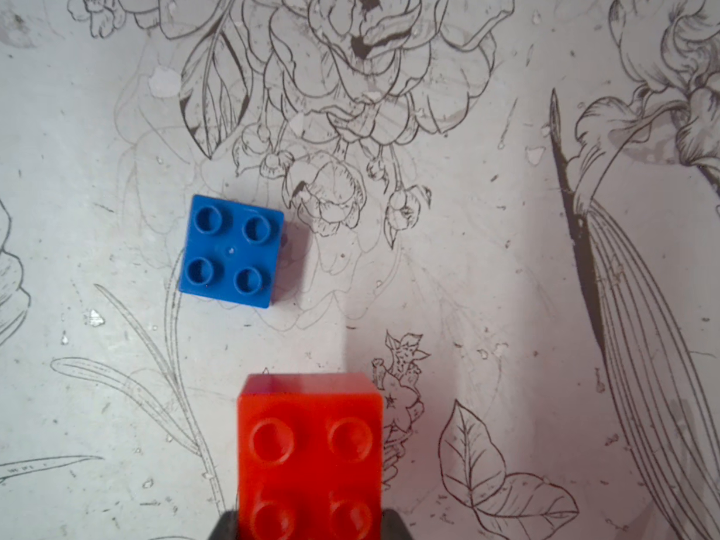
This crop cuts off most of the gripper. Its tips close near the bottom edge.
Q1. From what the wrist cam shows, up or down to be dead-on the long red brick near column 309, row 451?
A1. up

